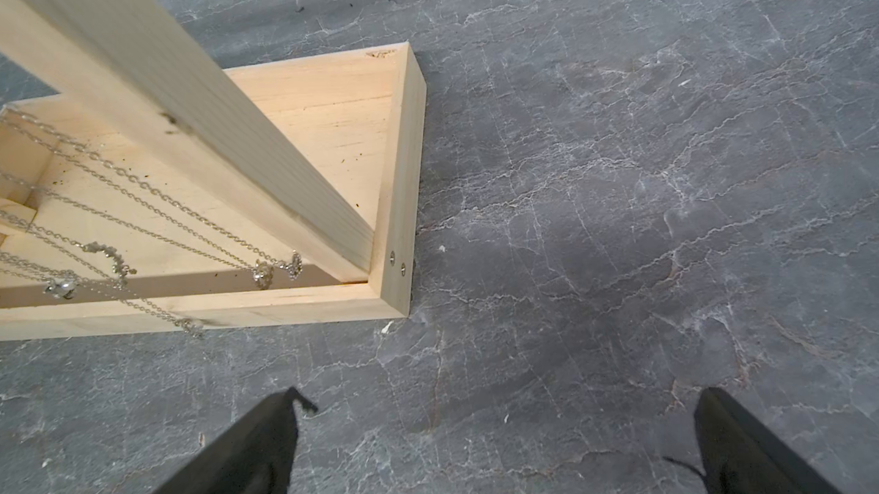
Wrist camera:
- What forward advance puts the fingertips level with the jewelry display stand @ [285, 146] (inches)?
= 2.5
- how much do we shift the wrist sideways to center the fingers on the jewelry display stand
[inches] Use signs: + is right.
= -2.8
- how far up or down should you move the gripper, in its own frame, to line up on the jewelry display stand (inches)? Use signs: + is up.
= 1.6
